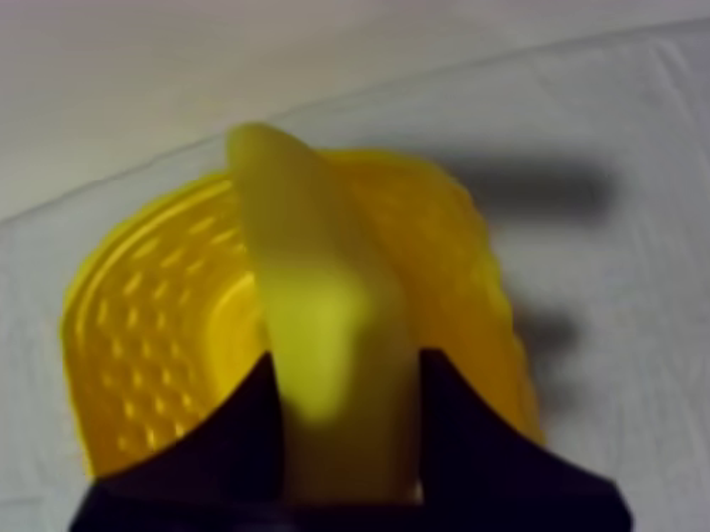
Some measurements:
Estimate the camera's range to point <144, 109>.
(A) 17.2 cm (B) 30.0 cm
B
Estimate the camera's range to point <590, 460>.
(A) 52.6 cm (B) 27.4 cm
B
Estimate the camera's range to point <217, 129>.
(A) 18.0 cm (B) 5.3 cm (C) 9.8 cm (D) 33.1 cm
D
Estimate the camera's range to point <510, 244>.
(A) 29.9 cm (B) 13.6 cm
A
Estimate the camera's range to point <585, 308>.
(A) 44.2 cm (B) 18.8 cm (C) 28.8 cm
C
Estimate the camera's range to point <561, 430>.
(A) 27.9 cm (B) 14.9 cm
A
